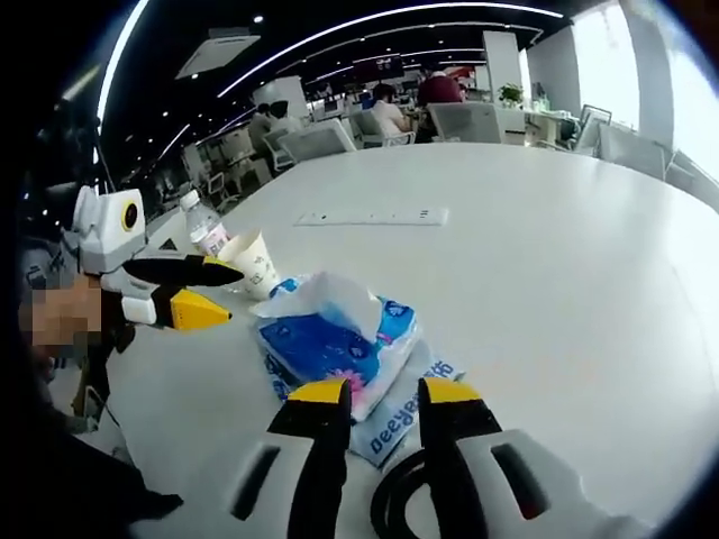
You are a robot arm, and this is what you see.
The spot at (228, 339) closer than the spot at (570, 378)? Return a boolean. False
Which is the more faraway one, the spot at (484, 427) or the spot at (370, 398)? The spot at (370, 398) is further.
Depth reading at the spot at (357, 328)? I'd estimate 6.8 inches.
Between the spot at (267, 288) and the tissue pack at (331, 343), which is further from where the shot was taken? The spot at (267, 288) sits farther back.
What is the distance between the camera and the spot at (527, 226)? 12.9 inches, roughly.
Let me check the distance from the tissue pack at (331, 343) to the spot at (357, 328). approx 1.3 inches
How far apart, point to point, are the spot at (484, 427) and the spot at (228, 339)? That's roughly 13.0 inches.
